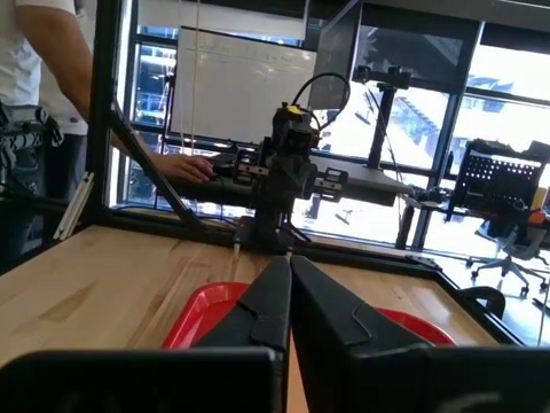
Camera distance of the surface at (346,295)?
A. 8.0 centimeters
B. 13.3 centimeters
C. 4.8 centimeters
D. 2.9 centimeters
A
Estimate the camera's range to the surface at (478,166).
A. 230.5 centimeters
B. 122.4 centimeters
A
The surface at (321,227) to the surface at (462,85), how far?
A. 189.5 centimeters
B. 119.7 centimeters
A
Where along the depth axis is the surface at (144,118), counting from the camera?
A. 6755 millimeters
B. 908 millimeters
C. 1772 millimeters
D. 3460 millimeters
D
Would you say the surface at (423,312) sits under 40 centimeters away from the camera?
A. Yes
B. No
B
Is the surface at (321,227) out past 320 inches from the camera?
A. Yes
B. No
B
